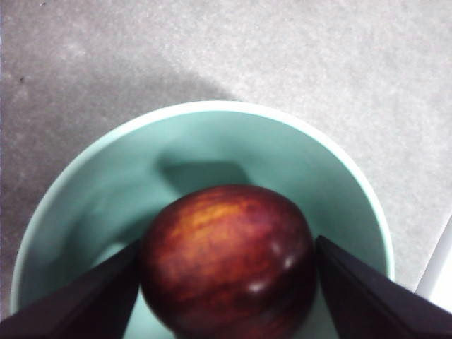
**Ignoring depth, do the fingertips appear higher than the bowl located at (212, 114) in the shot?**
No.

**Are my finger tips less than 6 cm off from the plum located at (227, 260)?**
Yes.

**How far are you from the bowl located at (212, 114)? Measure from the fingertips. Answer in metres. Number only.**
0.052

